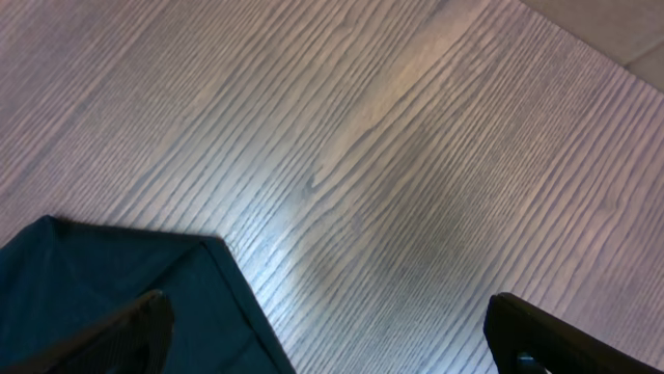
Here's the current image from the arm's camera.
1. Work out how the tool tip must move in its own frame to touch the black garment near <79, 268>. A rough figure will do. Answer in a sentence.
Go 21 cm to the left, 11 cm down and 15 cm forward.
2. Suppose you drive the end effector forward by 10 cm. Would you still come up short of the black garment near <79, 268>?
yep
